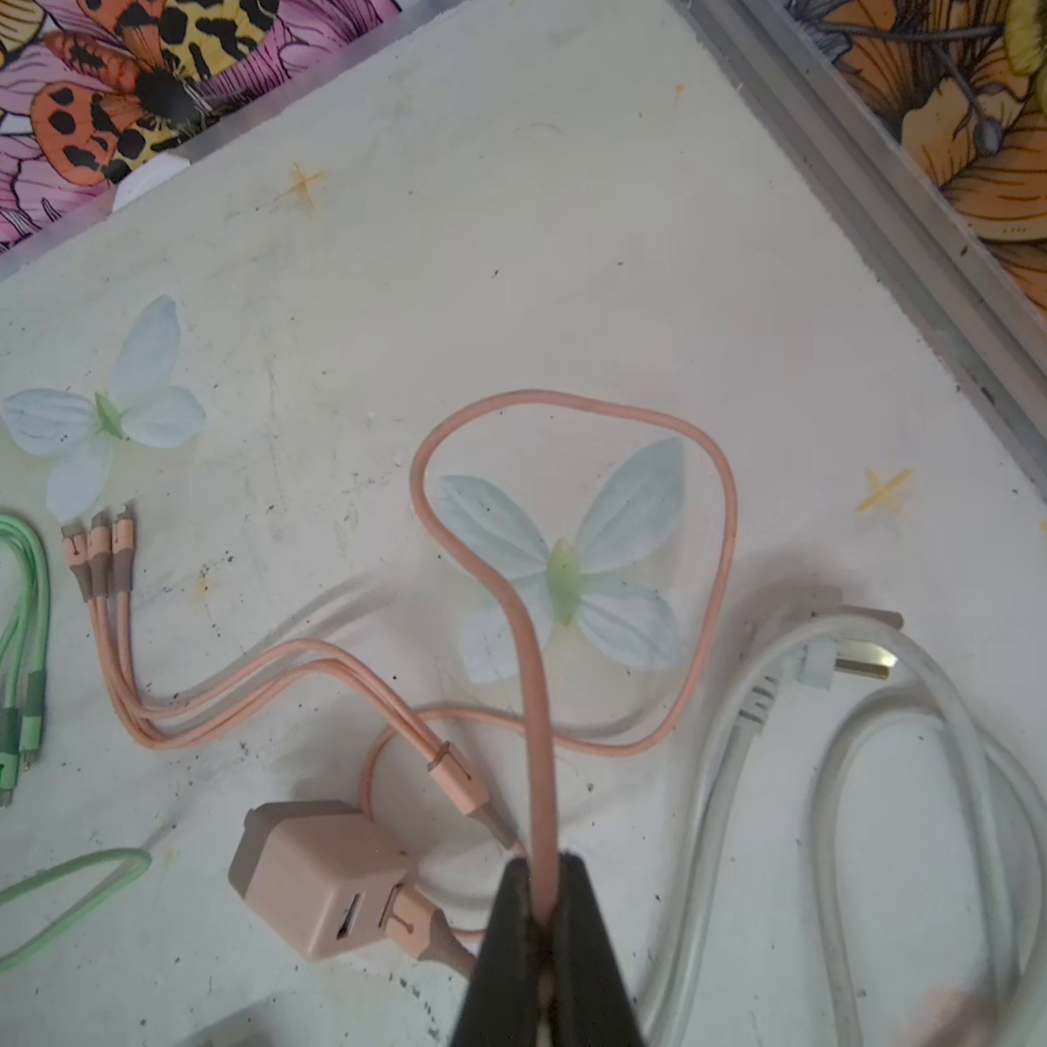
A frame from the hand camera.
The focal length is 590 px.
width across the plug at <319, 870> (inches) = 2
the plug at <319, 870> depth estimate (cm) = 19
